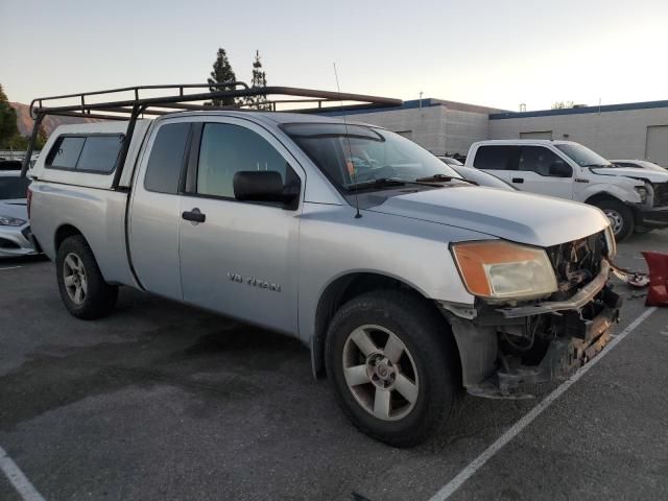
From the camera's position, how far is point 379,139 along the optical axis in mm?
4156

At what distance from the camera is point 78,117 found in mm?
5711

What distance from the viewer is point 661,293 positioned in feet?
18.6

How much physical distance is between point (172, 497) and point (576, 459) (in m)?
2.08

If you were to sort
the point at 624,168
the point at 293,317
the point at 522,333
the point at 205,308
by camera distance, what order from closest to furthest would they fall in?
the point at 522,333
the point at 293,317
the point at 205,308
the point at 624,168

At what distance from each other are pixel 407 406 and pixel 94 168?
370 cm

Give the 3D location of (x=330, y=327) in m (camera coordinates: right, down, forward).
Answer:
(-0.02, 0.44, 3.12)

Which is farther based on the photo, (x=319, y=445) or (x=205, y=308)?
(x=205, y=308)

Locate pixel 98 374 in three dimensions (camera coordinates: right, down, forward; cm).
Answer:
(-175, 92, 406)

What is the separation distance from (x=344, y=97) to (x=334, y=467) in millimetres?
2726

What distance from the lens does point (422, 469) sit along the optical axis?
2.82 meters

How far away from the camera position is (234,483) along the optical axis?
107 inches

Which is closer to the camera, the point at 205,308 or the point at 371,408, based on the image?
the point at 371,408

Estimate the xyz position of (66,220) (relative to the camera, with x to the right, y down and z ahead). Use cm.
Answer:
(-257, -29, 523)

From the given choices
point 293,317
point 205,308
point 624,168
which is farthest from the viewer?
point 624,168

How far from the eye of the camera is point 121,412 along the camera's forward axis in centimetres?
346

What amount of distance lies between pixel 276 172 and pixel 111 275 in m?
2.41

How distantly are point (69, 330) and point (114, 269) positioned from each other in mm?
849

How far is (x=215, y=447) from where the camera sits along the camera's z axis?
3055mm

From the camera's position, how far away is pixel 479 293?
2.58 metres

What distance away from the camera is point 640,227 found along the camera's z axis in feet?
33.1

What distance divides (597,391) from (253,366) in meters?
2.47
